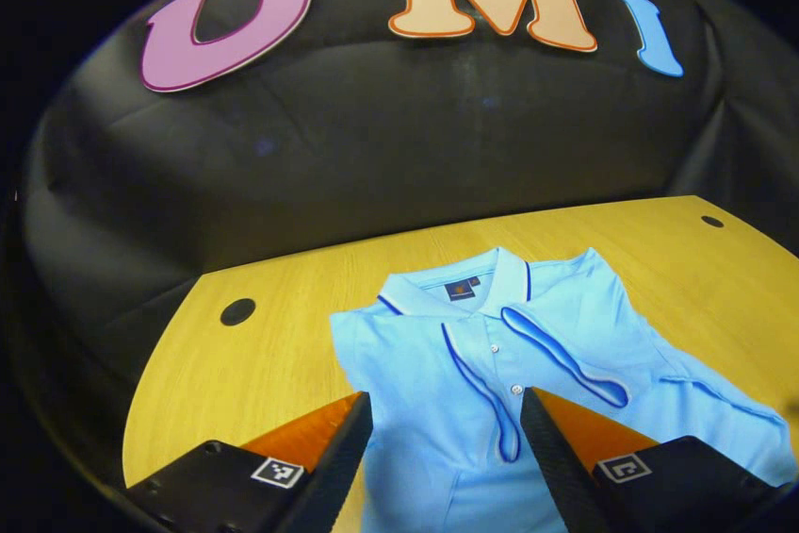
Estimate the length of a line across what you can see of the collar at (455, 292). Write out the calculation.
Actual span ≈ 15.7 cm
Opposite edges: (392, 309), (529, 273)
Span in pixels = √((529 - 392)² + (309 - 273)²) = 142 px
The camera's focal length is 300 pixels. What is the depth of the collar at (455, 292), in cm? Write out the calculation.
Distance = focal length × actual span / span in pixels = 300 × 15.7 / 142 = 33.2 cm
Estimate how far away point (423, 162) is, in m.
0.38
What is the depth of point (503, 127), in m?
0.37
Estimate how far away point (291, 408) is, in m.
0.20
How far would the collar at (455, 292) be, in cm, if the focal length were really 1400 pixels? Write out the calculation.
Distance = focal length × actual span / span in pixels = 1400 × 15.7 / 142 = 154.8 cm
